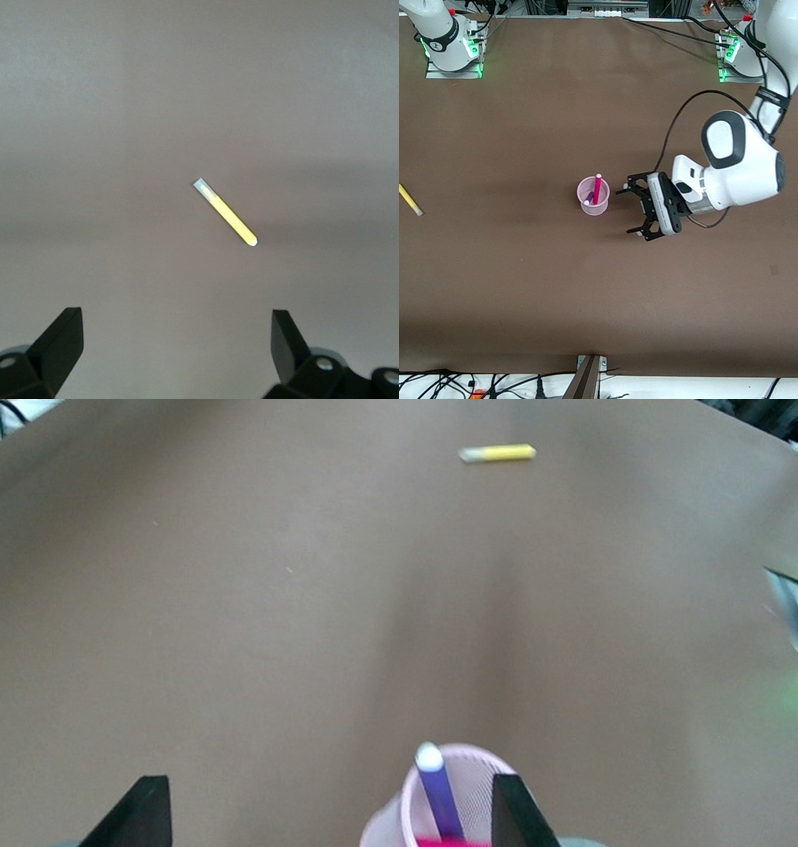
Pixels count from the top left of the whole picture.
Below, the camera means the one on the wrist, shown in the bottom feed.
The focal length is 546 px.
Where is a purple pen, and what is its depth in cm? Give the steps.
Position in the image: (440, 794)
Endpoints: (424, 744), (451, 839)
Span in the image = √((451 - 424)² + (839 - 744)²) = 99 px
Actual span ≈ 5.9 cm
Distance from the camera = focal length × actual span / span in the image = 546 × 5.9 / 99 = 32.5 cm
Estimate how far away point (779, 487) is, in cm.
107.0
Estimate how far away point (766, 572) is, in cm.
82.4
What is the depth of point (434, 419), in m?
0.816
